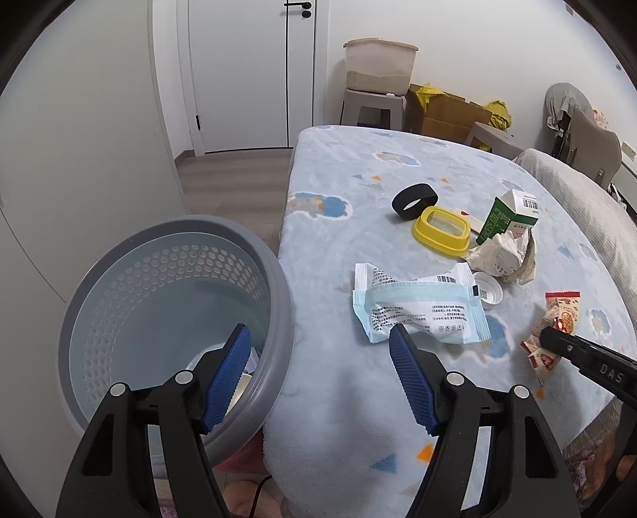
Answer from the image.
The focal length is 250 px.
<question>Where in the image can you see a grey perforated trash basket? If it isn't there, say "NOT_FOUND".</question>
<answer><120, 287></answer>
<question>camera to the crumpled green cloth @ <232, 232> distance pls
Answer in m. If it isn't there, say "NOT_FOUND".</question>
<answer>NOT_FOUND</answer>
<question>0.37m: is the bin @ <378, 76> farther than that from the camera? Return a boolean. If it isn't there, say "NOT_FOUND".</question>
<answer>true</answer>
<question>Looking at this photo, what's the depth of the blue-white mask package in m? If it isn't there, say "NOT_FOUND".</question>
<answer>0.16m</answer>
<question>Depth reading at the surface at <243, 407> in m?</question>
<answer>0.13m</answer>
